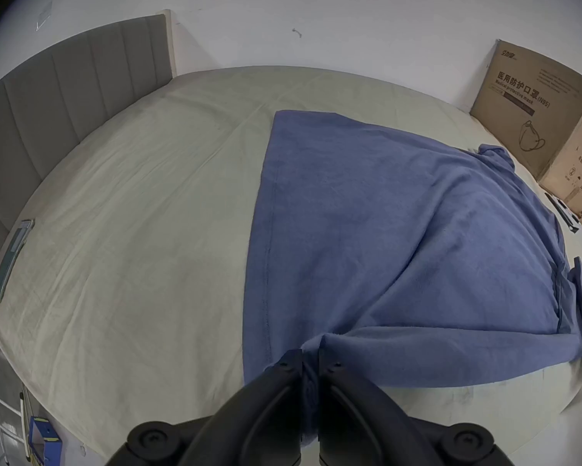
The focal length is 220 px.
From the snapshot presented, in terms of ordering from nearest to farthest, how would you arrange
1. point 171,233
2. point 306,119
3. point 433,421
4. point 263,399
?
point 263,399 → point 433,421 → point 171,233 → point 306,119

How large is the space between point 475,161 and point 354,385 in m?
0.465

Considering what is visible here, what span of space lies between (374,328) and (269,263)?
0.313 feet

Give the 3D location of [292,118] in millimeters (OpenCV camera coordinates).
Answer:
(-1, -204, 358)

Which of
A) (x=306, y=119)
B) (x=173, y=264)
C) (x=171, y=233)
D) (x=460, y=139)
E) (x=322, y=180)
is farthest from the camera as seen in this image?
(x=460, y=139)

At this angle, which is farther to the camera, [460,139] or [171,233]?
[460,139]

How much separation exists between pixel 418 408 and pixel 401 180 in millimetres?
251

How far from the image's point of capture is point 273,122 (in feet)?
1.139

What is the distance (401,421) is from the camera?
0.042 m

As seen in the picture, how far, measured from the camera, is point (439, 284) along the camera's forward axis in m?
0.159

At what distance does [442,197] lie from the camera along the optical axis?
235 mm

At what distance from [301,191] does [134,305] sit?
194 millimetres

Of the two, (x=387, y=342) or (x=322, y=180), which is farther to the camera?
(x=322, y=180)

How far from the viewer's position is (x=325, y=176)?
0.250m

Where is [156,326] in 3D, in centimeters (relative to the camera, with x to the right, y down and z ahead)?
(-10.5, 6.8, 13.8)

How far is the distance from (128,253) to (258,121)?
292 millimetres

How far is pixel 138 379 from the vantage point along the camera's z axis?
0.110 m

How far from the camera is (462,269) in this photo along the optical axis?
0.168m

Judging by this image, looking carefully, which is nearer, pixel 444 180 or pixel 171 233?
pixel 171 233

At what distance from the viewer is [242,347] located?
0.133 metres

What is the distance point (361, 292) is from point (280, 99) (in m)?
0.452

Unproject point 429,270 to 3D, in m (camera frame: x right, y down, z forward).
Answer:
(0.123, 0.031, 0.167)

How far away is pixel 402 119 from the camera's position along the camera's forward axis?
0.427m
